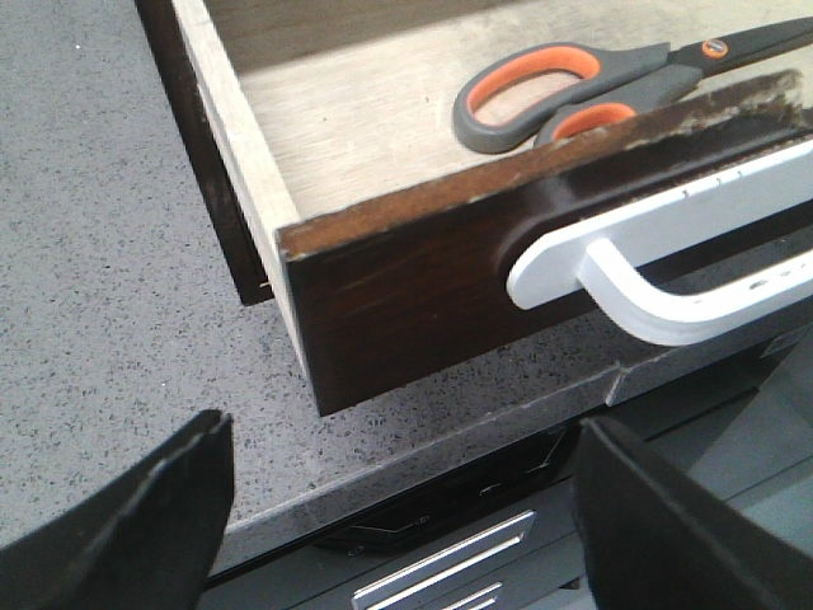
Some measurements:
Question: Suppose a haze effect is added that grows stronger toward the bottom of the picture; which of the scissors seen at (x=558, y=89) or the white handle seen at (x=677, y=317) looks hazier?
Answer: the white handle

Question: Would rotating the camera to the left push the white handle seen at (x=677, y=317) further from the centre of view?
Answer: yes

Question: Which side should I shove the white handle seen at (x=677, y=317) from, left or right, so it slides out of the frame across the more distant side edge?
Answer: right

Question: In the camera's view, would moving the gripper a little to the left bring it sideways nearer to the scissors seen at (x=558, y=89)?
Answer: no

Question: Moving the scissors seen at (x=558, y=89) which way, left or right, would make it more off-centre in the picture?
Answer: right

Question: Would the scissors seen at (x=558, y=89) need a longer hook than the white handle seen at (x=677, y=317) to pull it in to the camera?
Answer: yes

